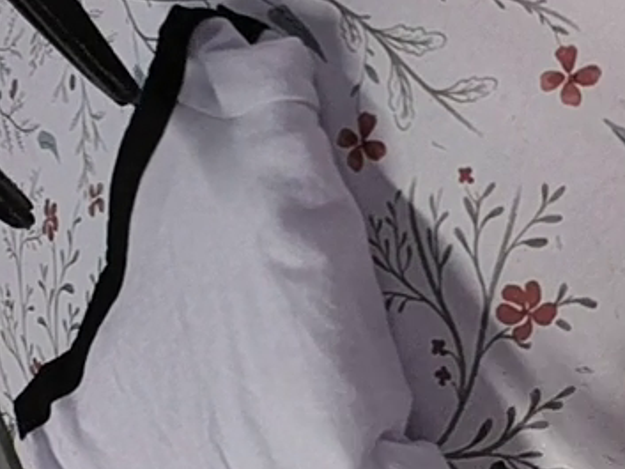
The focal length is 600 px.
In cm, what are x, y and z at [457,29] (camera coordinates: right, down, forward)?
(3.3, -4.7, 13.1)

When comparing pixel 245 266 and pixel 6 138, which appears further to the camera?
pixel 6 138

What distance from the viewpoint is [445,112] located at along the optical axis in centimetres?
13.3

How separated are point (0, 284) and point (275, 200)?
24.0 centimetres

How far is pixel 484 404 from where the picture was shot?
12.5 cm

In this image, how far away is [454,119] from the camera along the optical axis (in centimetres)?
13.2

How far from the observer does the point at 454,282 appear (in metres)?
0.131

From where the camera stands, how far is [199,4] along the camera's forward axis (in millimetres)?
195

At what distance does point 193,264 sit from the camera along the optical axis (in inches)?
6.67

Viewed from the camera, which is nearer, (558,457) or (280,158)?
(558,457)

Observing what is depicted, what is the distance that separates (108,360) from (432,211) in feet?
0.434

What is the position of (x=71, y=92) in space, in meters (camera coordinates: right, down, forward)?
(-0.111, -0.063, 0.256)

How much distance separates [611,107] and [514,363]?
57 millimetres

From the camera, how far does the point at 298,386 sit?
5.08 inches

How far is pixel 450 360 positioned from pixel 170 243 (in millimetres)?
90

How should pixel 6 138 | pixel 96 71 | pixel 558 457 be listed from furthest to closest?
pixel 6 138 > pixel 96 71 > pixel 558 457

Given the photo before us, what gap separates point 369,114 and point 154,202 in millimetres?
75

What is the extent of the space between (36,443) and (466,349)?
0.197 metres

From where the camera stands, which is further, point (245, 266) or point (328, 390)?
point (245, 266)

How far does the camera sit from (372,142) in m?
0.146

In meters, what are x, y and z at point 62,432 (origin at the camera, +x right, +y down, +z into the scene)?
(-0.101, 0.081, 0.223)

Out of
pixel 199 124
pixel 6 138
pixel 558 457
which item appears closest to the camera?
pixel 558 457

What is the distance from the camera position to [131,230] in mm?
195
